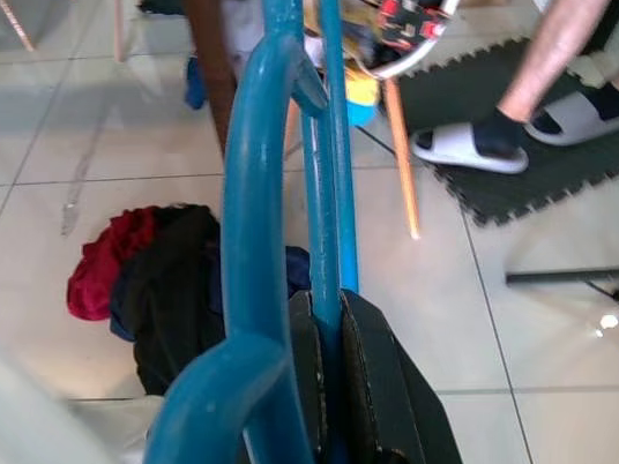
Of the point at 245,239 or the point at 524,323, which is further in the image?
the point at 524,323

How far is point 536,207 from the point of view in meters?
1.055

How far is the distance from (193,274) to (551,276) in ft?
2.276

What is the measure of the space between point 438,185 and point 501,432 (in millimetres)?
550

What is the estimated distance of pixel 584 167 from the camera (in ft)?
3.669

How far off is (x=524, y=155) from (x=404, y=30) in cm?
59.7

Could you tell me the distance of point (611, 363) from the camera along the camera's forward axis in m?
0.853

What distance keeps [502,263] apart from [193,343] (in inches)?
25.14

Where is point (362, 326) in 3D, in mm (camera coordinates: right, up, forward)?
(9, -16, 82)

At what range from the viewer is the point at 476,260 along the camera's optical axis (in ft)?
3.227

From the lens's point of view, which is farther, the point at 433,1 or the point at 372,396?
the point at 433,1

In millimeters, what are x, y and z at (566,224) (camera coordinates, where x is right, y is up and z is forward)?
(560, 16, 1040)

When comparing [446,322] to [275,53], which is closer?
[275,53]

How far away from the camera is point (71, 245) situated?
1002 mm

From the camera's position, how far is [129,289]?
32.26 inches

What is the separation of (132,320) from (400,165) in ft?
1.853

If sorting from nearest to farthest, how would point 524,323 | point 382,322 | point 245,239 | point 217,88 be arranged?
point 245,239 < point 382,322 < point 217,88 < point 524,323

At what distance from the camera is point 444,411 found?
0.070 meters

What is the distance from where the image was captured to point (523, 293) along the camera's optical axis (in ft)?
3.071

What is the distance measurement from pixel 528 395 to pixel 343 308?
2.843 feet

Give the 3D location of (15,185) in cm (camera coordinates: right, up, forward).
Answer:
(-73.5, 11.7, 113.2)

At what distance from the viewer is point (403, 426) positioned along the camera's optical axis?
6.6cm

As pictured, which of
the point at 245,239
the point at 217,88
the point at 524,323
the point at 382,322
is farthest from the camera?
the point at 524,323
